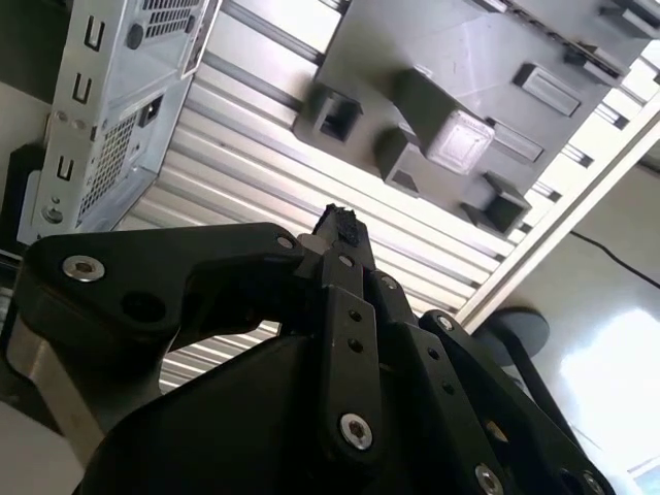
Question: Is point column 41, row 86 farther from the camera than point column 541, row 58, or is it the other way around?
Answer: point column 541, row 58

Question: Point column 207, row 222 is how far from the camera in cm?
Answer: 38.7cm

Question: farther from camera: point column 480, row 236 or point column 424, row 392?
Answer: point column 480, row 236

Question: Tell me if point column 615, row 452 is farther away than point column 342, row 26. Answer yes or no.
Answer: yes

